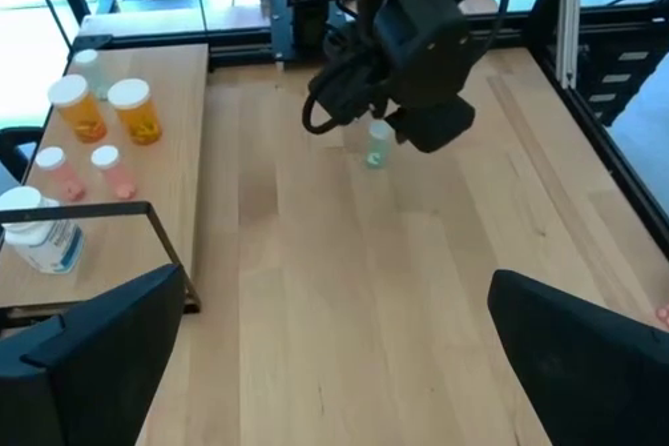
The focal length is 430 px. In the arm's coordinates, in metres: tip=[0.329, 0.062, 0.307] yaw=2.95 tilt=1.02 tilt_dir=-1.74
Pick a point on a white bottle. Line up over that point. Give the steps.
White bottle: at (45, 241)
Spot straight below the gripper: below the image
Error right in the image ≈ -0.242 m
Error up in the image ≈ 0.162 m
Image right, in the arm's axes = (cos(yaw), sin(yaw)) = (cos(2.95), sin(2.95)) = (-0.982, 0.190)
Image up, in the arm's axes = (-sin(yaw), cos(yaw)) = (-0.190, -0.982)
Move = error right × image right + error up × image up = -0.242 × (-0.982, 0.190) + 0.162 × (-0.190, -0.982) = (0.207, -0.205) m
New position = tip + move = (0.329, 0.062) + (0.207, -0.205) = (0.536, -0.143) m
Length of the move = √(0.207² + (-0.205)²) = 0.291 m
Already lined up (within 0.02 m)? 0.291 ≥ 0.02, so no
